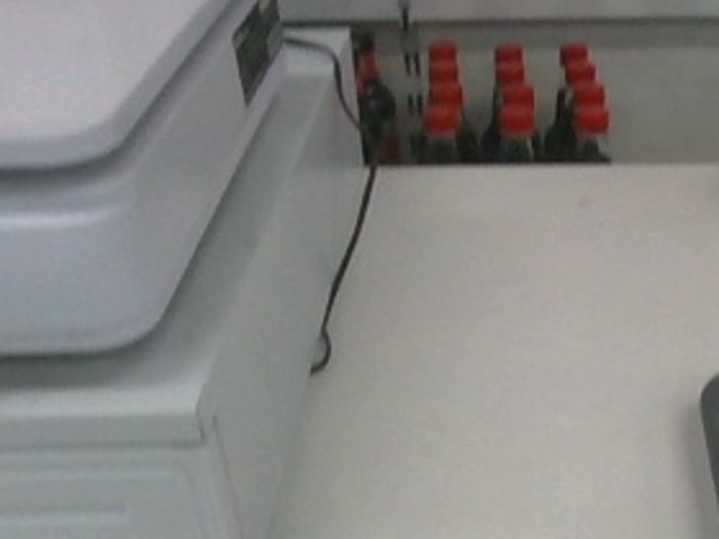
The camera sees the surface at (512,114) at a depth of 0.920 meters.
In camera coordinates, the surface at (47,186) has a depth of 0.334 meters.
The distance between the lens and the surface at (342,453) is 0.482 meters.
